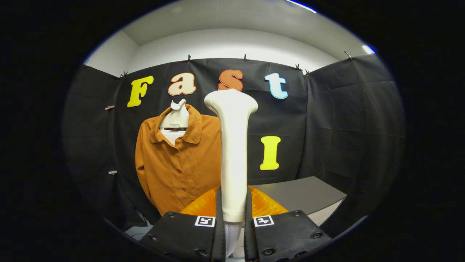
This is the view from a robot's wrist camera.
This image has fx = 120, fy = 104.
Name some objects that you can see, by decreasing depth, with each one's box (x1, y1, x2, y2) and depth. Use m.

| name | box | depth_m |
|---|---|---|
| black curtain | [114, 59, 307, 223] | 0.918 |
| yellow letter | [260, 136, 281, 170] | 0.912 |
| light blue letter | [264, 73, 288, 99] | 0.890 |
| yellow letter | [168, 72, 196, 96] | 0.823 |
| white clothes hanger | [159, 99, 189, 130] | 0.448 |
| brown button-up shirt | [135, 104, 222, 216] | 0.420 |

